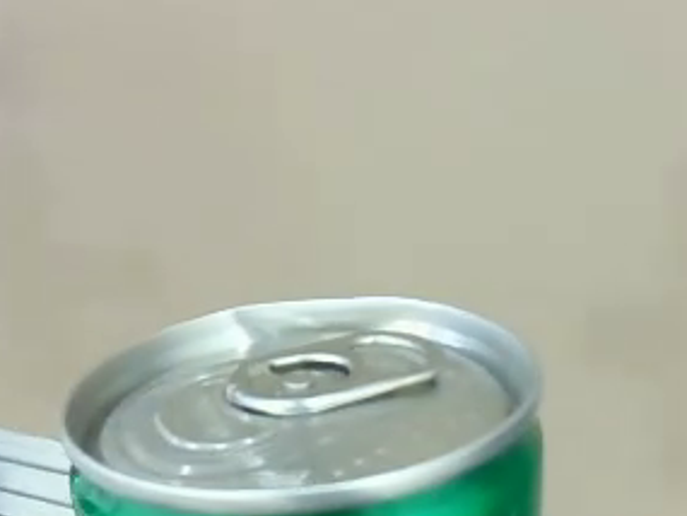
Along the optical axis, the point at (73, 256) is offset behind the point at (338, 488) by 377 mm.
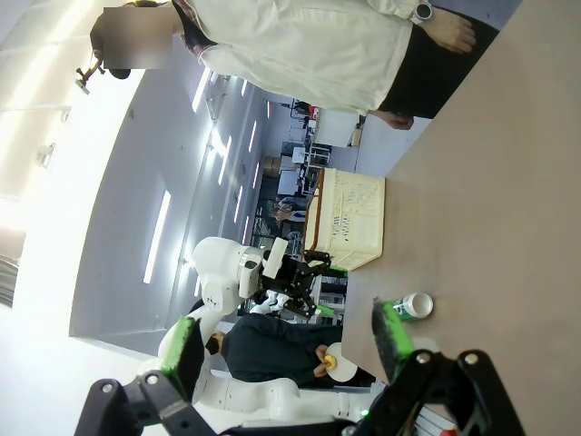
Along the optical axis, the point at (130, 149) is offset behind the basket located at (349, 219) by 1792 mm.
